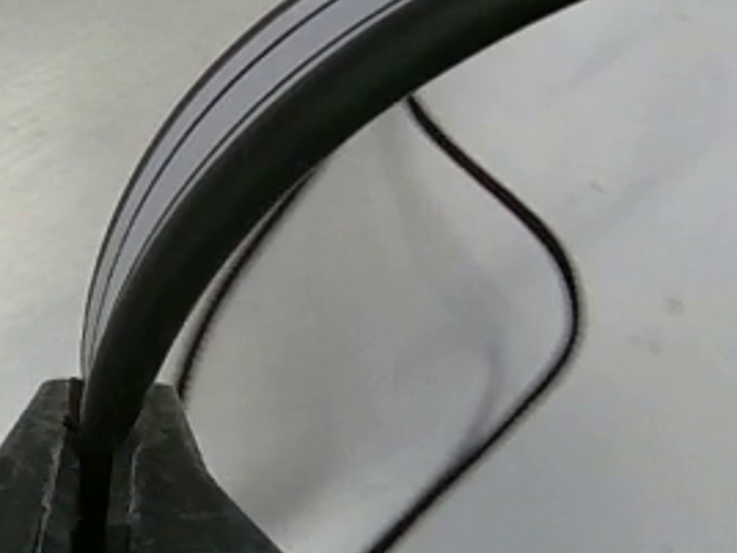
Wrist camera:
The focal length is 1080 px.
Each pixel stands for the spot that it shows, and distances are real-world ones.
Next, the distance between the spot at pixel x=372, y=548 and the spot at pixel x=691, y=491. 120 mm
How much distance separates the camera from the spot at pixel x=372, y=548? 328 mm
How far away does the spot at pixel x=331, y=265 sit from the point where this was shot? 331 mm
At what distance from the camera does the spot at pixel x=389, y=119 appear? 345 mm
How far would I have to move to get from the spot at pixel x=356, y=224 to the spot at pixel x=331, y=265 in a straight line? 16 mm
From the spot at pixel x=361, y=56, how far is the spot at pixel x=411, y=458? 248 mm
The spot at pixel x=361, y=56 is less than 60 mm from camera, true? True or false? false
